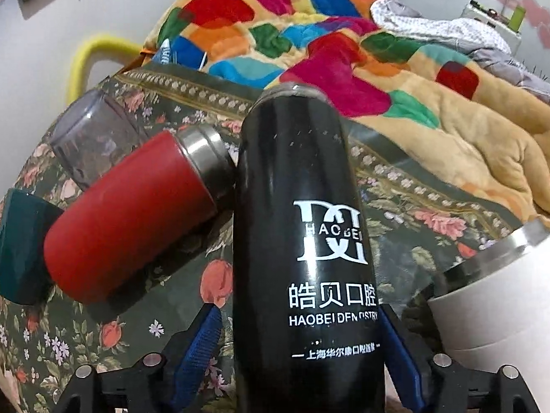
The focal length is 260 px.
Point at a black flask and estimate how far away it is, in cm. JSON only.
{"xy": [305, 303], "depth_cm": 8.1}
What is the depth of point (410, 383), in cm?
6.8
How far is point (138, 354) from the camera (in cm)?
12.8
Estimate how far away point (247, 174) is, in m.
0.11
